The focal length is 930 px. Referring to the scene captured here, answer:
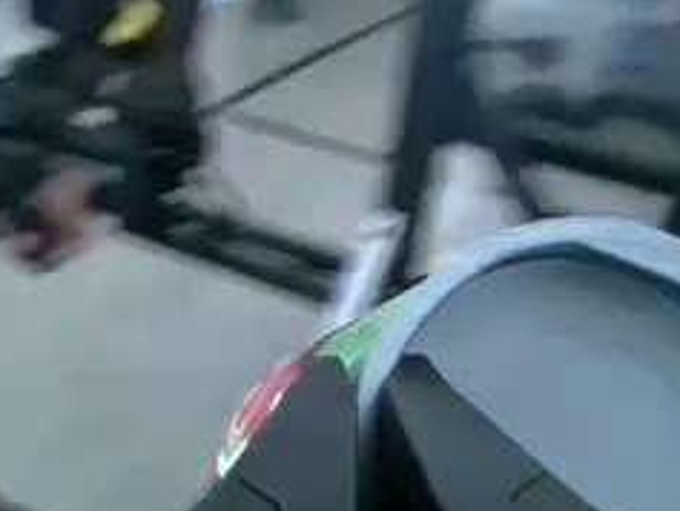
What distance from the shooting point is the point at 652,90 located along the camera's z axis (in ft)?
3.636

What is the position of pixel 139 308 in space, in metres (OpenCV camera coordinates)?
(-0.433, 0.114, 1.970)

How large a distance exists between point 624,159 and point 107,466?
3.195 ft

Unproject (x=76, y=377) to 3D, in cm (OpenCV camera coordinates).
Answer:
(-51.0, 23.5, 175.5)

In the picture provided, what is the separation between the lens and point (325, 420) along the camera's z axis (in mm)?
85

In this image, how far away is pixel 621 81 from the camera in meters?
1.142

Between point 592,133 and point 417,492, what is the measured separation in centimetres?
110.8

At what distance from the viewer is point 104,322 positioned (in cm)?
191.3

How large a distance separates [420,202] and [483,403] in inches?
25.28

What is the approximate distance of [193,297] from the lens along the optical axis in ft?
6.698

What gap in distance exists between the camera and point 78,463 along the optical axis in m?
1.563

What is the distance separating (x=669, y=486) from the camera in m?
0.122

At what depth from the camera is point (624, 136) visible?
1121 mm

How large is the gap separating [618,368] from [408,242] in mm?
639

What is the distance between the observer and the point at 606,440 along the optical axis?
120mm

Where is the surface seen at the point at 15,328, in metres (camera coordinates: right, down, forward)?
(-0.664, 0.150, 1.853)

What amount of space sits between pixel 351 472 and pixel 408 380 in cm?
2.3

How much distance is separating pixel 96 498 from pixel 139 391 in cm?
27.8
